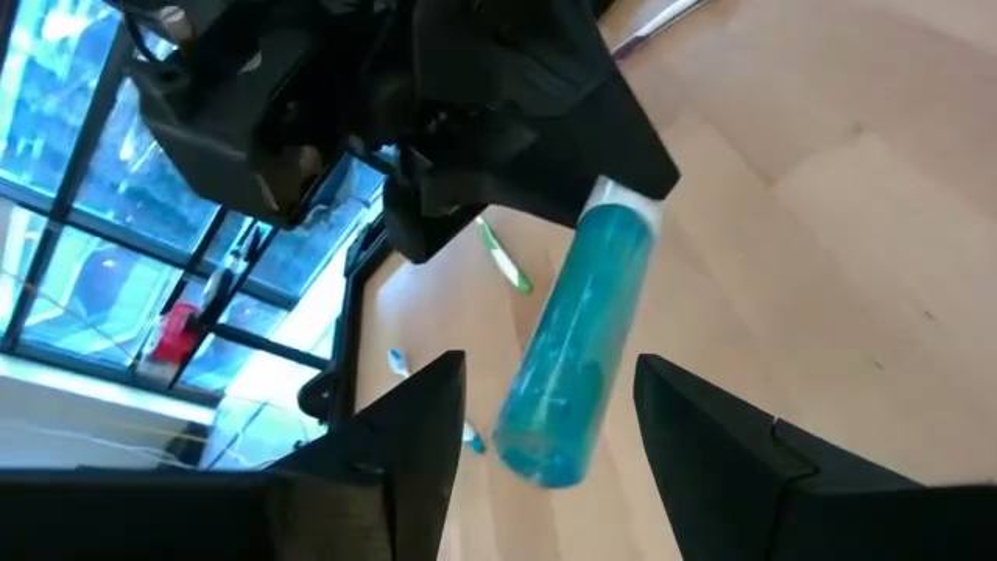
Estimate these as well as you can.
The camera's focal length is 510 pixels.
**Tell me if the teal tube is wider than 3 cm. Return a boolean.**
False

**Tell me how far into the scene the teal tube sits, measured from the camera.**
10.0 cm from the camera.

